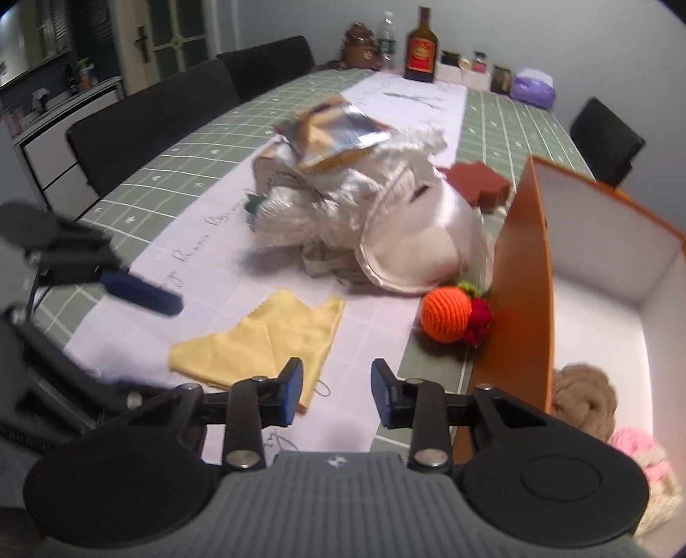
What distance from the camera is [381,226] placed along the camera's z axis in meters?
0.25

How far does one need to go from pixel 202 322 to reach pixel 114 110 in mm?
470

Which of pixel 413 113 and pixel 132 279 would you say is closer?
pixel 132 279

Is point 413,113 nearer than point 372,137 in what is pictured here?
No

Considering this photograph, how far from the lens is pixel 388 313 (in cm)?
26.1

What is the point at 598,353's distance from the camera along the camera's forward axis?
0.740ft

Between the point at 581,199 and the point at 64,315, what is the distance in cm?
53.3

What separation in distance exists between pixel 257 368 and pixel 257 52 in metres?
0.85

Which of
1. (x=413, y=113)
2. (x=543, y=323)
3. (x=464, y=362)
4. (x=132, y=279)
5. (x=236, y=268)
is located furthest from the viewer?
(x=413, y=113)

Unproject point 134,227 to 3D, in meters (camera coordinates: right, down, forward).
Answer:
(-0.257, -0.078, 0.346)

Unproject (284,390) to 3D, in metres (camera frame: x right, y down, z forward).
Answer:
(-0.018, 0.034, 0.105)

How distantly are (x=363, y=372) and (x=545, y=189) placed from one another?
8.93 inches

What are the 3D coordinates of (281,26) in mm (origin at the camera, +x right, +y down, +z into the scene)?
(-214, -1014, 925)

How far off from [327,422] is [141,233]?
12.15 inches

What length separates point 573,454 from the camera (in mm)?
45

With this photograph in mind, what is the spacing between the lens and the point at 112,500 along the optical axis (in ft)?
0.11

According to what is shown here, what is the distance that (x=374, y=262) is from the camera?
26.7cm

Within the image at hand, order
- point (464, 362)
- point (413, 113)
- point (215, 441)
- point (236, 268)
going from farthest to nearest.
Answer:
point (413, 113) > point (236, 268) > point (464, 362) > point (215, 441)

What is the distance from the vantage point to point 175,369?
0.23 metres

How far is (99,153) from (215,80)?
328 millimetres

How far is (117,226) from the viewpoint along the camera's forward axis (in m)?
0.35

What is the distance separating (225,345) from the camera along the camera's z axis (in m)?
0.24

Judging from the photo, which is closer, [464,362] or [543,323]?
[543,323]
